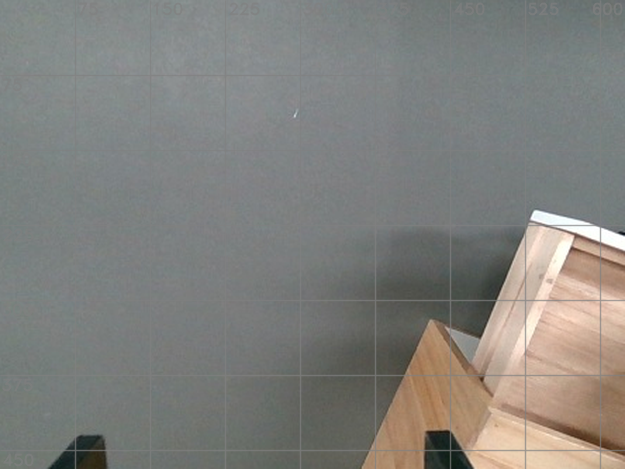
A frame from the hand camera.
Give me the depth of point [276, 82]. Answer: Approximately 0.537 m
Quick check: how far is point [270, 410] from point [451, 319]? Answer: Approximately 0.221 m
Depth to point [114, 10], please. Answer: Approximately 0.527 m
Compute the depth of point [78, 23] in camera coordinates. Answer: Approximately 0.529 m
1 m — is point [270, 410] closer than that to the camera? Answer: Yes
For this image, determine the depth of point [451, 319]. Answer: Approximately 0.576 m
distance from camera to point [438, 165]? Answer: Approximately 0.549 m
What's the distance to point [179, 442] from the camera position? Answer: Approximately 0.603 m
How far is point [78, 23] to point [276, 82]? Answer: Approximately 0.199 m
